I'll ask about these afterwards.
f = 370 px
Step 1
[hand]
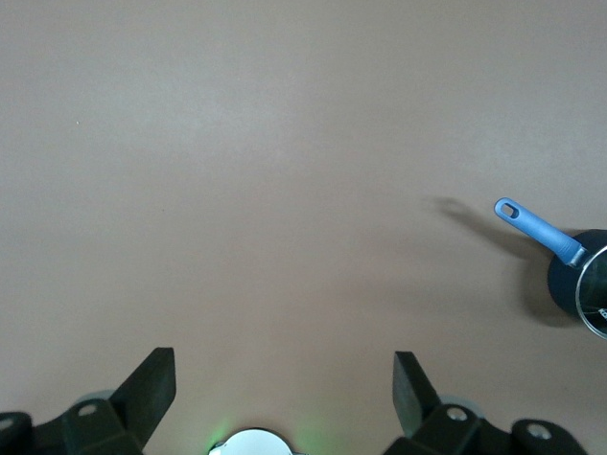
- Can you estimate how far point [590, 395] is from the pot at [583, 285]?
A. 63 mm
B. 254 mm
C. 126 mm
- B
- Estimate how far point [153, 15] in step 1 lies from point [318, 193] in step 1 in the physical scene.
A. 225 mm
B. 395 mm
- B
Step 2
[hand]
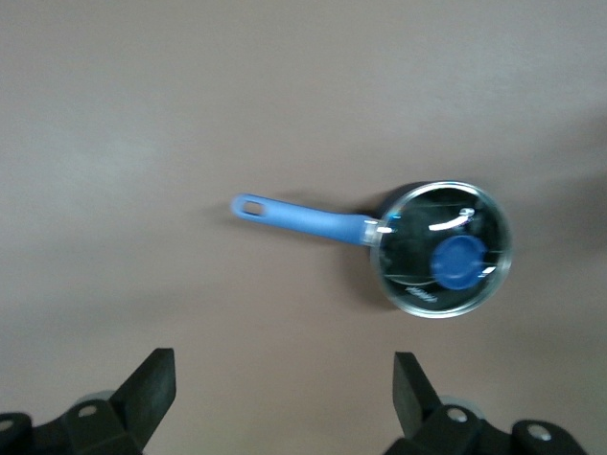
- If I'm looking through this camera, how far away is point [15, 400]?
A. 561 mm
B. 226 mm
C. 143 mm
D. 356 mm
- A
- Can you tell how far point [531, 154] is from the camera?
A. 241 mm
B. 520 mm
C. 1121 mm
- B
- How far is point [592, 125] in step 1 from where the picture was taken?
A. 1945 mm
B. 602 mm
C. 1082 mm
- B
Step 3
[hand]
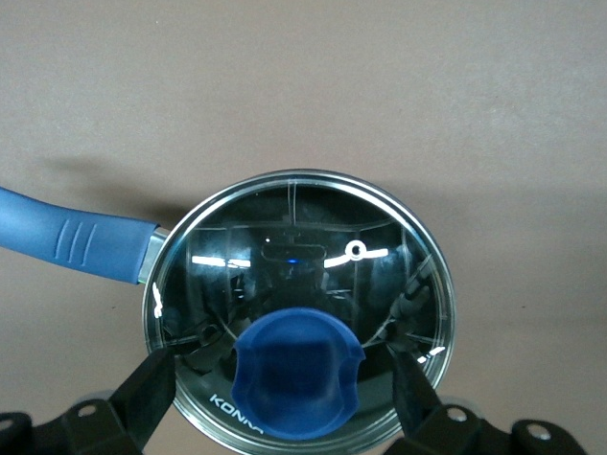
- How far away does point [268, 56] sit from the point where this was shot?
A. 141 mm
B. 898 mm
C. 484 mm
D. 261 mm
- D
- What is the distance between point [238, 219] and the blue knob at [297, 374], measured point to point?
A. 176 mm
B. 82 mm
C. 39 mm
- B
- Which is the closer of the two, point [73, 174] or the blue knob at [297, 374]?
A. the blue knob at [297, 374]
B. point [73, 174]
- A
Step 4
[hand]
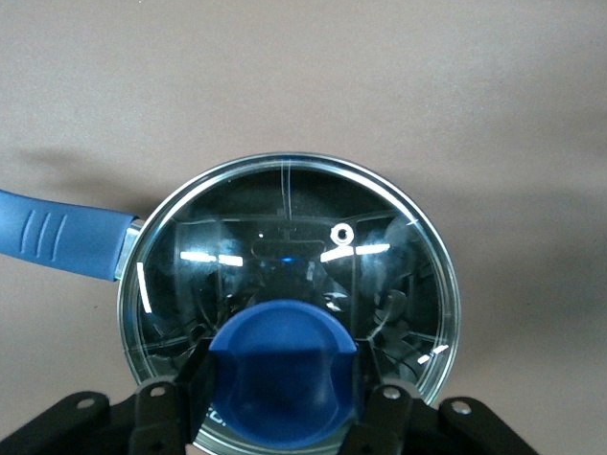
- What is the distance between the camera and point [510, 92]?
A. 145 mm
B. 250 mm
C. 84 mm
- B
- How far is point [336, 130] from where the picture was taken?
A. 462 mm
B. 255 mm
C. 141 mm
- B
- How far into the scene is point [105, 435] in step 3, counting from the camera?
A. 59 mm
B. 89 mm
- B
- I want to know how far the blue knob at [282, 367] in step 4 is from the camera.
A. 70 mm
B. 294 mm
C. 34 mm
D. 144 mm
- D
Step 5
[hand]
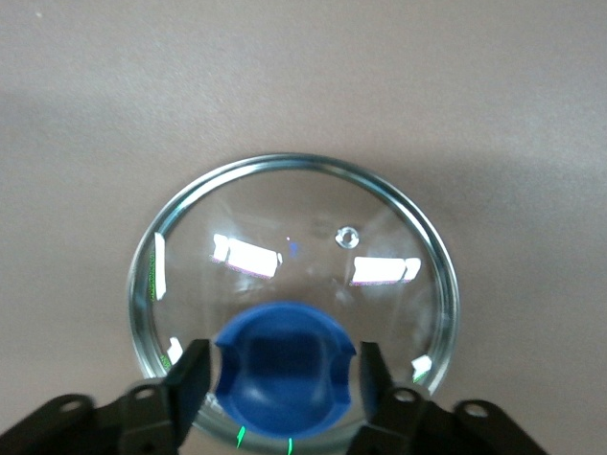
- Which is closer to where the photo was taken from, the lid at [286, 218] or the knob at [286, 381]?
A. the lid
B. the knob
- B
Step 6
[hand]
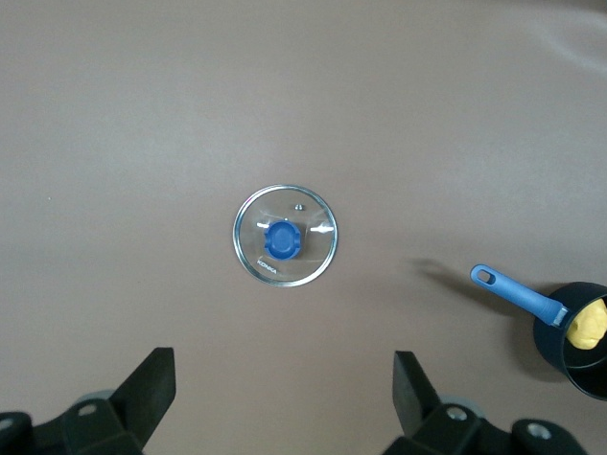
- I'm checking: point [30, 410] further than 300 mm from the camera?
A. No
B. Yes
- B
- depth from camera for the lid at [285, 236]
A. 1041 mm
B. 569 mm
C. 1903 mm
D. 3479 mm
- B
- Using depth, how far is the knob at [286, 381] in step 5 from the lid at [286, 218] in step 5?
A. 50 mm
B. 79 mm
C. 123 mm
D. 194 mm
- B
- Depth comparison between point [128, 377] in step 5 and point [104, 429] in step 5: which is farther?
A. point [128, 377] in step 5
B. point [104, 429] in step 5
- A
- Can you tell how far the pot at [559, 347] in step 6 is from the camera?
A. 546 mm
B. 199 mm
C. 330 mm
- A
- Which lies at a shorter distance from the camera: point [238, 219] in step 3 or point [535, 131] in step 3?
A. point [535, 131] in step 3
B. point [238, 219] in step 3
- B
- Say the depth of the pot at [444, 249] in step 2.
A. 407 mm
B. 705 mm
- A
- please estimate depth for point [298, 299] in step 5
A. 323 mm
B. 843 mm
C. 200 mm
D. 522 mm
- C
